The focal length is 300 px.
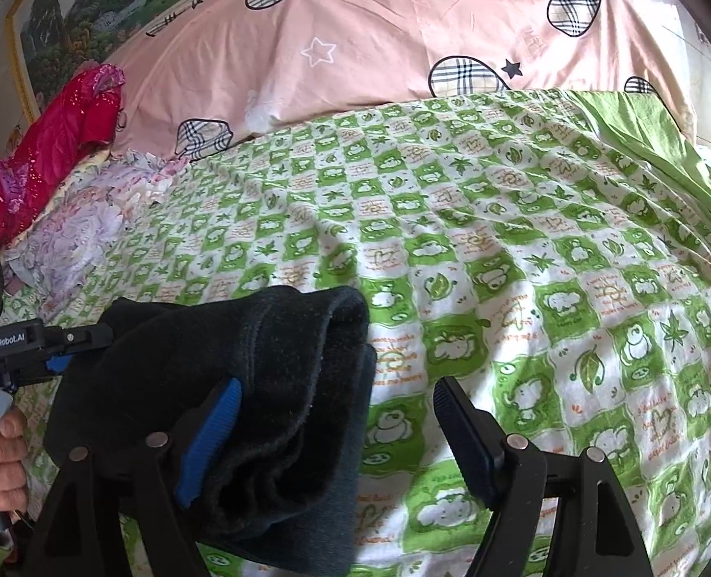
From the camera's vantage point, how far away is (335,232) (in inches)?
10.91

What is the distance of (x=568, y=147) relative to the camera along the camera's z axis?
1.004 ft

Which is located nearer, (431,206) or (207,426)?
(207,426)

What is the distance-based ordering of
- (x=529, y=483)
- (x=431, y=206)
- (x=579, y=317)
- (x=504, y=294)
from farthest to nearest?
(x=431, y=206) > (x=504, y=294) > (x=579, y=317) > (x=529, y=483)

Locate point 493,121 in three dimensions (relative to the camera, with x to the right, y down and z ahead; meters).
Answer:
(0.218, -0.261, 0.383)

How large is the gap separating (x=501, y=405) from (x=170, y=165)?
0.75m

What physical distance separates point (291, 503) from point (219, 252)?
29.9 cm

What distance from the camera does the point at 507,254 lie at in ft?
0.67

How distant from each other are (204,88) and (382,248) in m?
0.54

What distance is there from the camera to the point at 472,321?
17.8cm

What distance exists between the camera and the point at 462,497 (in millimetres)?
108

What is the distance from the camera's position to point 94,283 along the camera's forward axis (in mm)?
364

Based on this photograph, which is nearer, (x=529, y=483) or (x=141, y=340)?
(x=529, y=483)

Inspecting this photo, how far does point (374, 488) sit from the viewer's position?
4.94 inches

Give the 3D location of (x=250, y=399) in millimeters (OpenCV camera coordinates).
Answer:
(-41, 43, 107)

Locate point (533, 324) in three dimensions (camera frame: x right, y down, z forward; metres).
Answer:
(0.107, 0.021, 0.158)

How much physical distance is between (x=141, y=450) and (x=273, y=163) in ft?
1.53

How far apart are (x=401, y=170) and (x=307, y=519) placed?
373mm

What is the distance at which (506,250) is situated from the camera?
209 mm

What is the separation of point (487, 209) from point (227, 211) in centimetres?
33.2

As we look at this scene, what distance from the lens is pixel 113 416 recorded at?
0.11m

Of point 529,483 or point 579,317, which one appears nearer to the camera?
point 529,483

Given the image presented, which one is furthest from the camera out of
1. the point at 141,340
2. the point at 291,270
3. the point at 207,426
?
the point at 291,270
